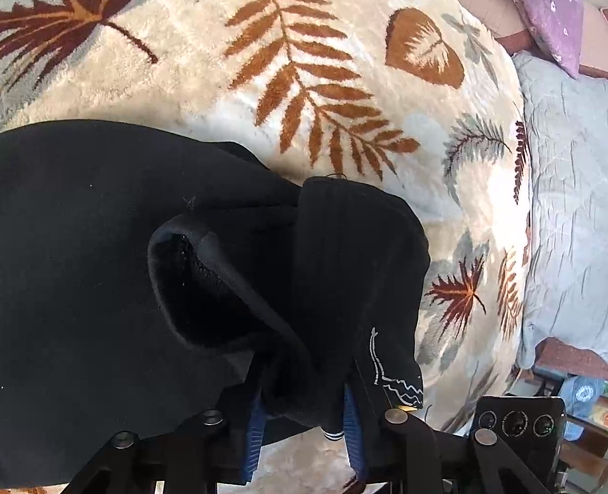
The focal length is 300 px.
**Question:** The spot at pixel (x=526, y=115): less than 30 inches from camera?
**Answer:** yes

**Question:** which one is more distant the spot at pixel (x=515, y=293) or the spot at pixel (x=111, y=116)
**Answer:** the spot at pixel (x=515, y=293)

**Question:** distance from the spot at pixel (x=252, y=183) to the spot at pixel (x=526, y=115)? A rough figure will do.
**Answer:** 25 inches

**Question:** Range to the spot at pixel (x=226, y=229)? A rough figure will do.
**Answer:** 5 inches

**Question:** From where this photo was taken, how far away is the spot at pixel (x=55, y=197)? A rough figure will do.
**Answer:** 4 inches

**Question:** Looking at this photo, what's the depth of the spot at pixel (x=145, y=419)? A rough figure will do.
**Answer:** 5 inches

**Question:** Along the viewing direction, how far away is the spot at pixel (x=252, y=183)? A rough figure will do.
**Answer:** 6 inches

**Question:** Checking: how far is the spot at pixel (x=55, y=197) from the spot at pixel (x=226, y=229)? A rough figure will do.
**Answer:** 3 inches

